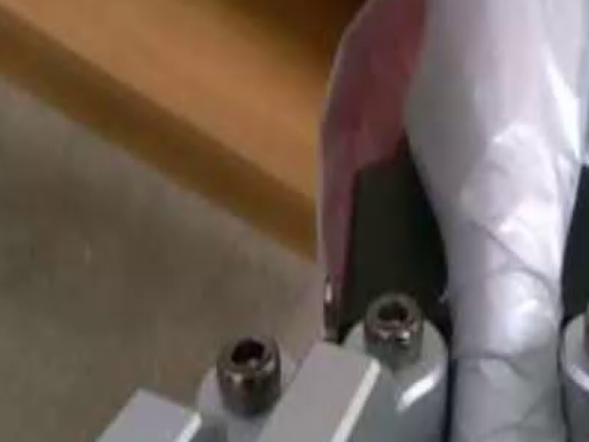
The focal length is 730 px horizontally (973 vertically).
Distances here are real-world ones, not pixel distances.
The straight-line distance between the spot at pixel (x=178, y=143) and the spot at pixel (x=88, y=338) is 0.10 meters.
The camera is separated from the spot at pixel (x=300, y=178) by 0.47 meters.
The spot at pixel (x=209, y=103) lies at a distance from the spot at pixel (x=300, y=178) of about 0.07 meters.
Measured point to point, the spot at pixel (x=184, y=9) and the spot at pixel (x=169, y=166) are 0.08 meters apart.
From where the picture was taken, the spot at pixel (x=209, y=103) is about 0.45 meters away.
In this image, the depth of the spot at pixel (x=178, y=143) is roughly 0.46 meters.
